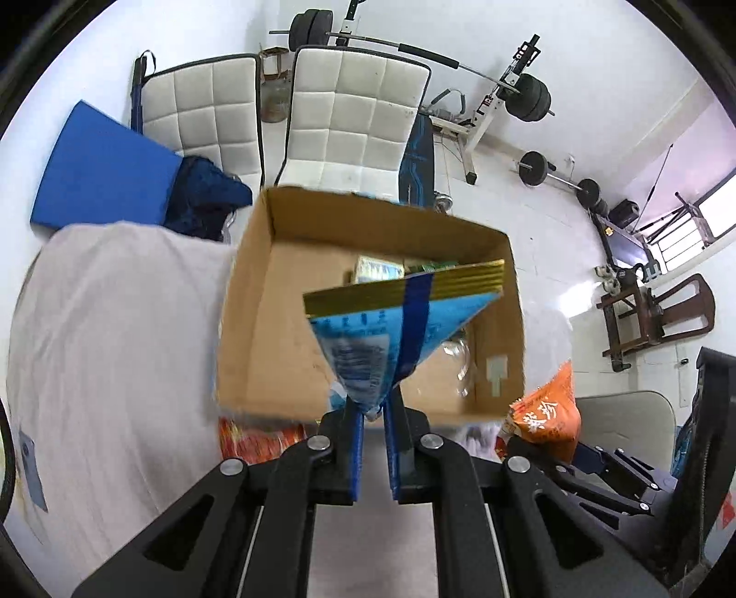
I need the actual distance from the open cardboard box at (258, 295) to the surface at (445, 178), not the on-screen one. [inches] 61.0 inches
dist the surface at (171, 338) to the blue snack bag at (391, 322)? [inches] 14.7 inches
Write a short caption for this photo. Gripper holding a blue packet over a cardboard box
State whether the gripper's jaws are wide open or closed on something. Closed on something.
What is the distance between the camera and the surface at (313, 376)? [inches] 13.4 inches
Quick one: depth of the blue snack bag at (391, 322)? [inches] 2.1 inches
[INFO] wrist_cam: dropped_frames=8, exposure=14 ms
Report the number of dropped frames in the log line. 8 frames
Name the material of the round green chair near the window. The chair near the window is brown and looks wooden, not round and green.
